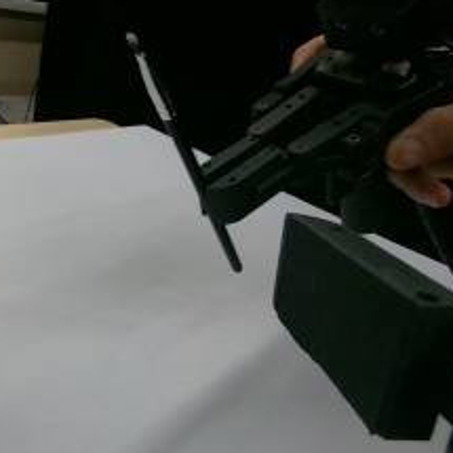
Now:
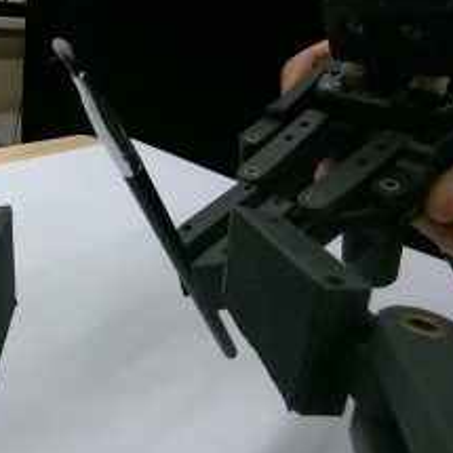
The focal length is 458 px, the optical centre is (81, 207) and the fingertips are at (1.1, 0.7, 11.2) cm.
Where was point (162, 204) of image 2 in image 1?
[188, 145]
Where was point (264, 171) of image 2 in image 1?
[266, 129]
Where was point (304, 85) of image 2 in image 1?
[306, 67]
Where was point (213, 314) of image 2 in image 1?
[223, 228]
